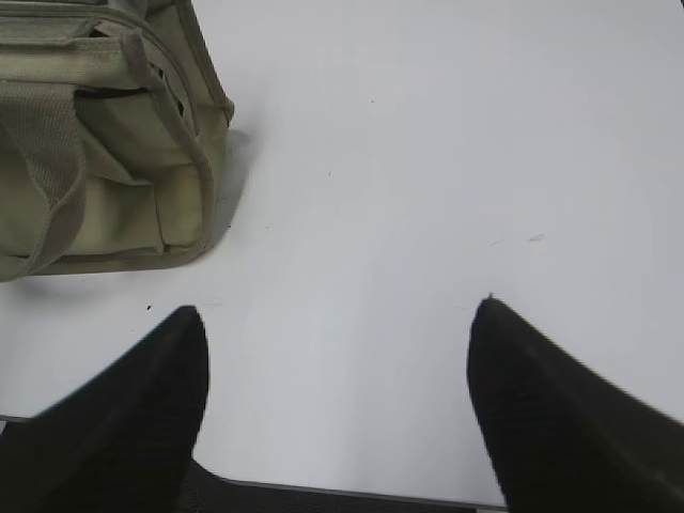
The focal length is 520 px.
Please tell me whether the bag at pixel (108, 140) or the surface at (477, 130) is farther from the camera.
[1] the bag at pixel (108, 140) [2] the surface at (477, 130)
2
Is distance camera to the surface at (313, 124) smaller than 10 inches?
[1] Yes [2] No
2
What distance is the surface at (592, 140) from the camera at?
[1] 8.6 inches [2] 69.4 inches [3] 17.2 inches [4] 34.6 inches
3
